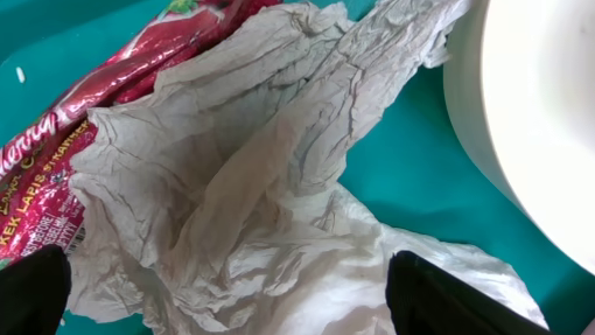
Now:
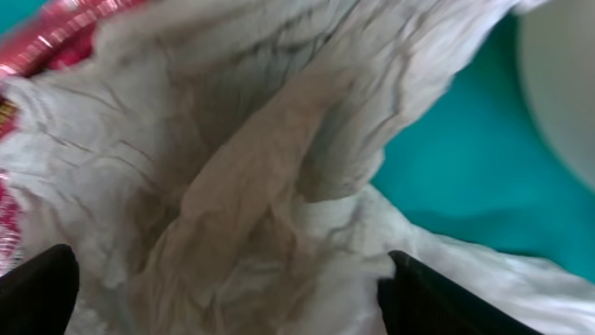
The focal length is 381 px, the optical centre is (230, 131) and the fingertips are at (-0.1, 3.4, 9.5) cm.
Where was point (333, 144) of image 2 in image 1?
[309, 153]
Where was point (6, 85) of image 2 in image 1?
[90, 112]
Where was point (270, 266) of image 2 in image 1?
[267, 244]
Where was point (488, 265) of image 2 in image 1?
[433, 249]
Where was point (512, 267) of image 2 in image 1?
[450, 251]
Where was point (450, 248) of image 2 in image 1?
[406, 236]
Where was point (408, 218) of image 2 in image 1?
[372, 211]
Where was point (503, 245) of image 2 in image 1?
[445, 236]
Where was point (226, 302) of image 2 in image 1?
[234, 272]
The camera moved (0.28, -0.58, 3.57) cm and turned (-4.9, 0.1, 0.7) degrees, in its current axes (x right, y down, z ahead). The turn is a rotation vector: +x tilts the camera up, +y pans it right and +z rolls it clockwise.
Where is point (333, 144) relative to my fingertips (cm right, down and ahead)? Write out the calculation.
In image 1: (309, 153)
Lens distortion: small
With the camera's turn undone = (309, 153) rotated by (4.9, -0.1, -0.7) degrees = (308, 119)
Disparity in x = 308 - 333 = -25 px
Pixels from centre = 308 - 230 = 78 px
Depth = (focal length * move right - pixels from centre * move ahead) / disparity = (381 * 0.28 - 78 * 3.57) / (-25) = (106.68 - 278.46) / (-25) = -171.78 / (-25) = 6.9 cm
Right of the camera = (x - centre x) * depth / focal length = (333 - 230) * 6.9 / 381 = 1.9 cm
Down from the camera = (y - centre y) * depth / focal length = (144 - 131) * 6.9 / 381 = 0.2 cm
Offset = (right, down, depth) - fingertips = (1.9, 0.2, 6.9) - (-0.1, 3.4, 9.5) = (2.0, -3.2, -2.6) cm
Between the fingers? no
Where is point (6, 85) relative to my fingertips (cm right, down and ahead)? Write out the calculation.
In image 1: (90, 112)
Lens distortion: small
With the camera's turn undone = (90, 112) rotated by (4.9, -0.1, -0.7) degrees = (88, 81)
Disparity in x = 88 - 6 = 82 px
Pixels from centre = 88 - 230 = -142 px
Depth = (focal length * move right - pixels from centre * move ahead) / disparity = (381 * 0.28 - (-142) * 3.57) / 82 = (106.68 - (-506.94)) / 82 = 613.62 / 82 = 7.5 cm
Right of the camera = (x - centre x) * depth / focal length = (6 - 230) * 7.5 / 381 = -4.4 cm
Down from the camera = (y - centre y) * depth / focal length = (85 - 131) * 7.5 / 381 = -0.9 cm
Offset = (right, down, depth) - fingertips = (-4.4, -0.9, 7.5) - (-0.1, 3.4, 9.5) = (-4.3, -4.3, -2.0) cm
Between the fingers? no
